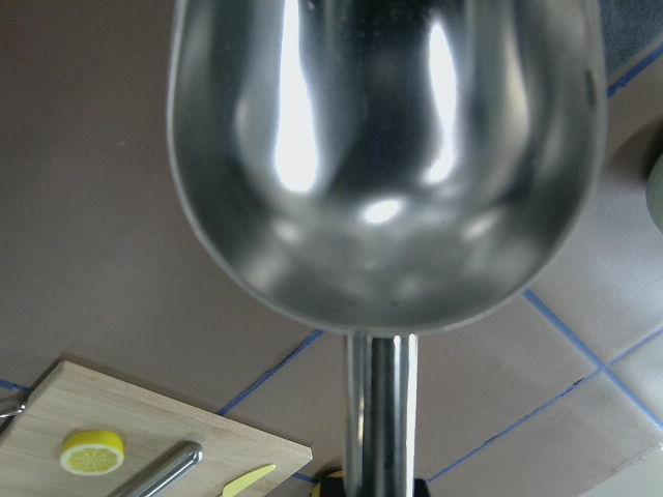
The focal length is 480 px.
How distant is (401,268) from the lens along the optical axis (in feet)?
0.400

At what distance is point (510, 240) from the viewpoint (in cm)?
12.8

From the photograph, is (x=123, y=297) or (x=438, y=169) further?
(x=123, y=297)

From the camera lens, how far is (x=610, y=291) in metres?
0.573

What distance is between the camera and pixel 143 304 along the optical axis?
0.425 metres

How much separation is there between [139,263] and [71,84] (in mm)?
150

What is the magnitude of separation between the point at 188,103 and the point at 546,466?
3.062 feet

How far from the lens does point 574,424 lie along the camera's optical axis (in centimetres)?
77.0

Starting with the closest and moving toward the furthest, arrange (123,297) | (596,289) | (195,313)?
(123,297) → (195,313) → (596,289)

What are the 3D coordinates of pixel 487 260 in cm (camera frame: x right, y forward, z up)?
(4.1, 12.6, -0.4)

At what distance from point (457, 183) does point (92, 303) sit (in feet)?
1.239

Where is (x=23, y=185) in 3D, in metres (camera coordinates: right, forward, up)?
(-0.218, 0.337, 0.043)

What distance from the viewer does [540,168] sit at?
132 millimetres

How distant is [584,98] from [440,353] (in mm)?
464

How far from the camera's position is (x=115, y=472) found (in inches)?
21.05

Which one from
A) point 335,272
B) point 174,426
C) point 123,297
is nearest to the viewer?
point 335,272

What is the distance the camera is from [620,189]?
0.475m

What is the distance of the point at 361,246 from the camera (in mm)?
123

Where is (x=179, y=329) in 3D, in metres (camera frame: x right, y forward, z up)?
(-0.145, 0.453, -0.078)

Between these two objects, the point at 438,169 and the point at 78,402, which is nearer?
the point at 438,169

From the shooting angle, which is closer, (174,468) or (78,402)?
(78,402)

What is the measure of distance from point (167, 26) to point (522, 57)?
24.2 centimetres

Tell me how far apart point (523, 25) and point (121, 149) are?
0.288 metres
